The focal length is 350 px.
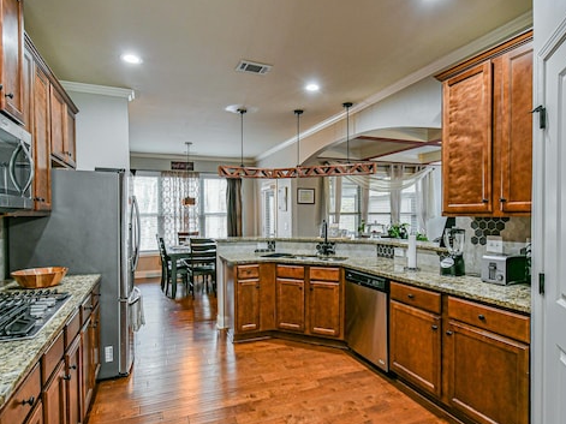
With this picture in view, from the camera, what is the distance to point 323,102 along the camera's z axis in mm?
4551

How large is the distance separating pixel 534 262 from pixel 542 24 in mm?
1081

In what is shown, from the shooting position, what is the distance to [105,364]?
2828mm

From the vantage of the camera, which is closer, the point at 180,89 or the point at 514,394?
the point at 514,394

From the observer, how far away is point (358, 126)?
468 centimetres

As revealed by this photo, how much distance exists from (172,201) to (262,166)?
223cm

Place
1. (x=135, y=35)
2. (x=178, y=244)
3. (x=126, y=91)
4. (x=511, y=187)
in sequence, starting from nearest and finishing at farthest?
(x=511, y=187) → (x=135, y=35) → (x=126, y=91) → (x=178, y=244)

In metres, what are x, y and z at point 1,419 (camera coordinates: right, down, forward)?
(-0.77, 0.57, 0.96)

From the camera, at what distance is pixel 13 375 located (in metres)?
1.06

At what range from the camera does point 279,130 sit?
605 centimetres

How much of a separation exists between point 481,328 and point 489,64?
5.51 feet

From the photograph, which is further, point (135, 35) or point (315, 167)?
point (315, 167)

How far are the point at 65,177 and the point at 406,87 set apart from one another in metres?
3.31

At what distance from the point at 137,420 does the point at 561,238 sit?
257cm

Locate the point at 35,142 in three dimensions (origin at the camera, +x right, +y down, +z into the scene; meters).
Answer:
(-1.59, -0.45, 2.30)

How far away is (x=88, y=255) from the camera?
278cm

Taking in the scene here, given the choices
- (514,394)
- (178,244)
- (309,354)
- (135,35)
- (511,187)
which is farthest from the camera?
(178,244)

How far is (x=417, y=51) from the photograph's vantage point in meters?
3.11

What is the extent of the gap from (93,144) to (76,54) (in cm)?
103

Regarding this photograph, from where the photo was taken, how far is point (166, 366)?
3.13 meters

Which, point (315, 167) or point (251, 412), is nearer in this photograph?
point (251, 412)

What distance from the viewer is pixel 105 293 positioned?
2806mm

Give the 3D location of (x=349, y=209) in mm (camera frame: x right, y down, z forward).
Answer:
(1454, -46, 7788)
